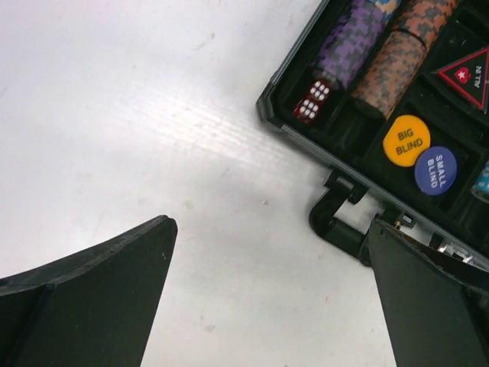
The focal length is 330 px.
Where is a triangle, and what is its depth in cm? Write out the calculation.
Location: (466, 73)
Edges: (464, 57), (487, 106)
Apparent size = √((487 - 464)² + (106 - 57)²) = 54 px
Actual size ≈ 5.3 cm
Distance = focal length × actual size / apparent size = 330 × 5.3 / 54 = 32.4 cm
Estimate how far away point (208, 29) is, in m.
0.293
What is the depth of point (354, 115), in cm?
30.7
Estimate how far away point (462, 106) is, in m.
0.320
